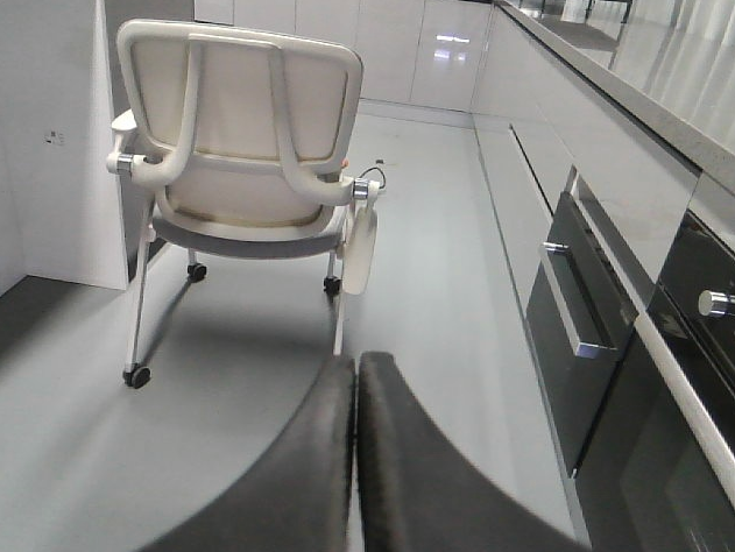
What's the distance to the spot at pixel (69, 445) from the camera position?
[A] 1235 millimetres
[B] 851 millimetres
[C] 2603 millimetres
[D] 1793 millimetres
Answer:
[A]
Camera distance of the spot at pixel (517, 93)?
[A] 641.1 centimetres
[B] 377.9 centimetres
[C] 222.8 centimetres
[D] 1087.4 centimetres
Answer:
[C]
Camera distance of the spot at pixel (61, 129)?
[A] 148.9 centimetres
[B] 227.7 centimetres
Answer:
[A]
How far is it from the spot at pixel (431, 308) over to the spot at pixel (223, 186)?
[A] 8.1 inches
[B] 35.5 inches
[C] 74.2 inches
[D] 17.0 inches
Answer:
[B]
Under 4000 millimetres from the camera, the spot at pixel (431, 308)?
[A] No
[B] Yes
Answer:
[B]
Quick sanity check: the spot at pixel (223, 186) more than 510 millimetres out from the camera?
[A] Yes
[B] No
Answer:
[A]
